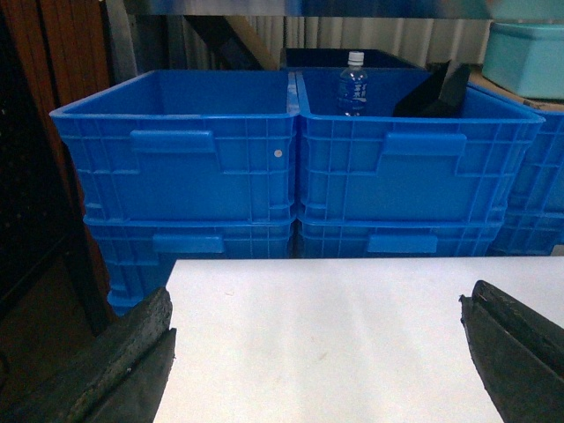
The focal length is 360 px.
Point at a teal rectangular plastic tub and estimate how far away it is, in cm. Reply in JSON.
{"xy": [169, 144], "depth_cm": 43.7}
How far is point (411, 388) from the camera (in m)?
0.349
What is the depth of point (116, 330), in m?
0.082
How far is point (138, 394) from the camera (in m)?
0.080
